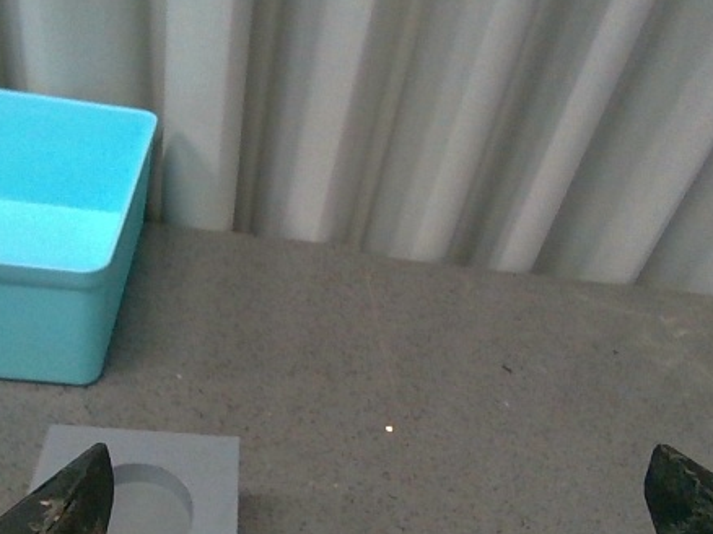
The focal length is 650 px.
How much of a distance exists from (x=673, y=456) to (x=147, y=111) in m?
0.561

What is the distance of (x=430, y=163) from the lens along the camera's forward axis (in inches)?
23.98

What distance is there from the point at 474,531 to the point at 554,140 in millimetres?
362

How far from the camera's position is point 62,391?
401 mm

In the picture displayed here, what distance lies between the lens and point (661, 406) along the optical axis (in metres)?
0.533

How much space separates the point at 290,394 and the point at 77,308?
157mm

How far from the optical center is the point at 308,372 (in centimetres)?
47.1

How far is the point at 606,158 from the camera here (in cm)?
64.5

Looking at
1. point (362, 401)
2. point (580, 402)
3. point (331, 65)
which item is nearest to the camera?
point (362, 401)

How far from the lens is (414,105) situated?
59.8cm

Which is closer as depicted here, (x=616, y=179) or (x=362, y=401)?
(x=362, y=401)

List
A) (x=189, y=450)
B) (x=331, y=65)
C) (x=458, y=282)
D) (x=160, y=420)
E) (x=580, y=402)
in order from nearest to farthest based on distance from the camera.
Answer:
(x=189, y=450), (x=160, y=420), (x=580, y=402), (x=331, y=65), (x=458, y=282)

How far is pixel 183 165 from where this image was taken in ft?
1.880

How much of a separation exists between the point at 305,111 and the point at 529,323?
0.275 m

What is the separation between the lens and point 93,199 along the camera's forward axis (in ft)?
1.865

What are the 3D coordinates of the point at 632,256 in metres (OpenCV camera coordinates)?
(0.281, -0.010, 0.683)

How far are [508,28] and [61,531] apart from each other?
0.535m

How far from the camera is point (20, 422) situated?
1.224 feet

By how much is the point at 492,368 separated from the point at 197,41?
349 mm

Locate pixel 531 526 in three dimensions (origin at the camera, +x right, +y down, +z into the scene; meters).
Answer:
(0.109, 0.162, 0.398)

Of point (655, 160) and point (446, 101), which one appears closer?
point (446, 101)

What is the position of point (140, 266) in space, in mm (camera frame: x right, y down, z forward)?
(-180, -1, 532)

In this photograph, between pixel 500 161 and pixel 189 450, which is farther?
pixel 500 161
